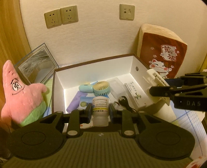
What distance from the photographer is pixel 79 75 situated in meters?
0.390

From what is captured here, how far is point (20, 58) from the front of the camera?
0.331m

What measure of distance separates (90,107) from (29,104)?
0.760ft

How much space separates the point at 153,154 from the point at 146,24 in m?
0.578

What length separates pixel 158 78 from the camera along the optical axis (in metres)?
0.177

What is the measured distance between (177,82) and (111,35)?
433 millimetres

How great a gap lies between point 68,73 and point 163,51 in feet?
1.382

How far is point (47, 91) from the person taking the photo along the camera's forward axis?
0.410m

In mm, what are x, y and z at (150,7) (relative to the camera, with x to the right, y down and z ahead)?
(281, -429, 373)

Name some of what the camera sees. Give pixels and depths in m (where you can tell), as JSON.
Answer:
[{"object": "teal hand fan", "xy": [101, 89], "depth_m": 0.344}, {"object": "purple bar", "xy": [76, 102], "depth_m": 0.339}, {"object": "small white pill bottle", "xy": [100, 109], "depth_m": 0.140}, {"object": "pink star plush", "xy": [22, 93], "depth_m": 0.230}, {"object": "black cable", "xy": [124, 102]}, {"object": "white carton", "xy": [134, 94], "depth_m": 0.354}]

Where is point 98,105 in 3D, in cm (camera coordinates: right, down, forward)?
(-0.4, 3.5, 14.4)

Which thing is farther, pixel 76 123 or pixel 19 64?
pixel 19 64

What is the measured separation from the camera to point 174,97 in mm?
105

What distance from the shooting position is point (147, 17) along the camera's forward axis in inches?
16.61

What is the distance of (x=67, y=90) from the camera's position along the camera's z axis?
1.351 feet

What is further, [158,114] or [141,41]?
[141,41]

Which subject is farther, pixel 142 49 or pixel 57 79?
pixel 142 49

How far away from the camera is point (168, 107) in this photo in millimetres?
323
